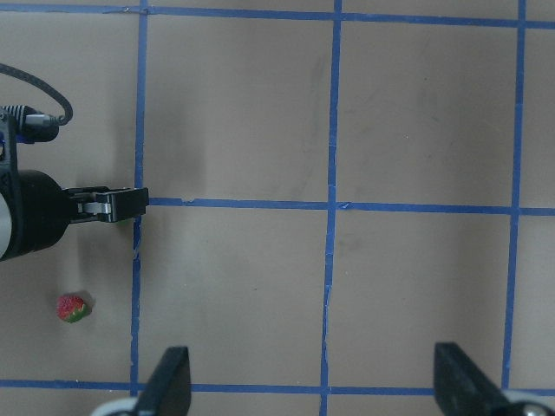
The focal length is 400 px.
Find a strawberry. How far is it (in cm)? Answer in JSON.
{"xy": [72, 308], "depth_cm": 48.4}
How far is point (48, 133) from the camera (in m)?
0.37
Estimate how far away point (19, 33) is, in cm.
49.8
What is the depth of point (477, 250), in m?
0.52
